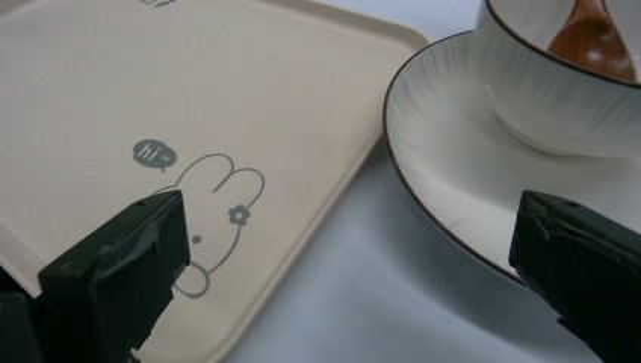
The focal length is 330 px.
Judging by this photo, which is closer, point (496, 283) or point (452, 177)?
point (496, 283)

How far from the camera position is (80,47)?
0.892 feet

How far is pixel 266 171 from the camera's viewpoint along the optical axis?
0.612 ft

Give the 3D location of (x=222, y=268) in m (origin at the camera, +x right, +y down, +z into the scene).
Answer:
(-0.046, 0.041, 0.154)

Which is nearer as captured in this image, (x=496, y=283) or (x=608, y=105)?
(x=608, y=105)

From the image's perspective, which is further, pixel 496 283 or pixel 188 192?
pixel 188 192

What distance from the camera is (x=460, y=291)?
145 millimetres

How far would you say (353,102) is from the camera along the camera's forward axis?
0.216 metres

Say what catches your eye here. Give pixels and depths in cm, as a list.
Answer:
- bowl [561, 99]: 12.6 cm
- plate [440, 168]: 17.5 cm
- tray [250, 99]: 22.3 cm

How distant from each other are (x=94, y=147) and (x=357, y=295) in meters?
0.184

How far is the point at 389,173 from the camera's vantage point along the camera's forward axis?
0.184m

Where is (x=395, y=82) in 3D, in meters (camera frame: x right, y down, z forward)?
(0.042, -0.055, 0.182)

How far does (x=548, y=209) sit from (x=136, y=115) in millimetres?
234

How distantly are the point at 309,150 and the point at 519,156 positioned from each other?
0.383ft

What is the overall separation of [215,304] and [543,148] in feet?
0.596

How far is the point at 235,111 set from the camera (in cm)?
21.7

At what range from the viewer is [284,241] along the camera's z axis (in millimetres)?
160

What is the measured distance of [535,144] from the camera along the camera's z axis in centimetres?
17.2
